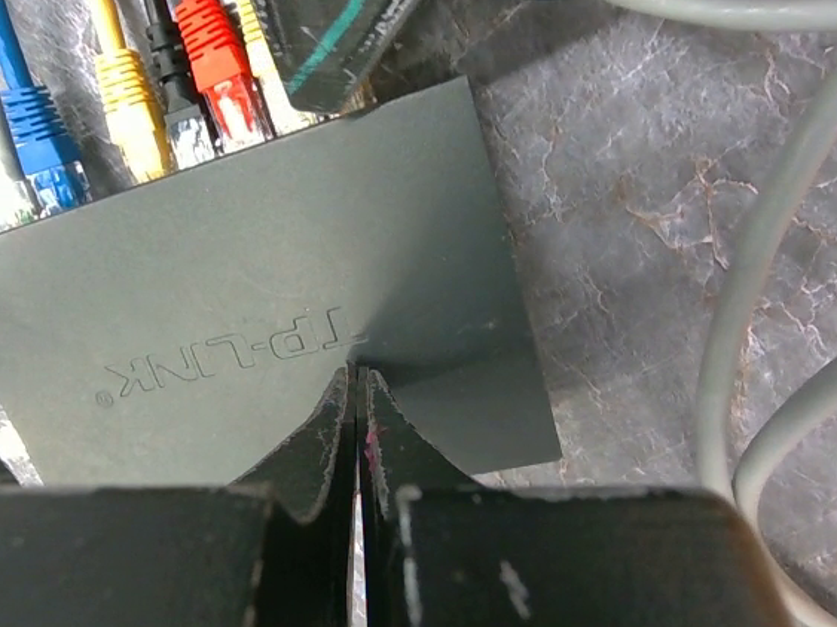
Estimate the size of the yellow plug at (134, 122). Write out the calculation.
Physical size ≈ 3.4 cm
Opposite edges: (117, 49), (149, 180)
Size in pixels = √((149 - 117)² + (180 - 49)²) = 135 px
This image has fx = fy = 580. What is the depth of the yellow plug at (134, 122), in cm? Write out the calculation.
Distance from the camera = focal length · physical size / size in pixels = 580 · 3.4 / 135 = 14.6 cm
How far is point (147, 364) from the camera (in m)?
0.165
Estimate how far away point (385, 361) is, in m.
0.156
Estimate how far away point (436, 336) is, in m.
0.152
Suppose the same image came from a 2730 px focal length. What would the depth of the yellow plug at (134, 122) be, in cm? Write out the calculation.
Distance from the camera = focal length · physical size / size in pixels = 2730 · 3.4 / 135 = 68.8 cm
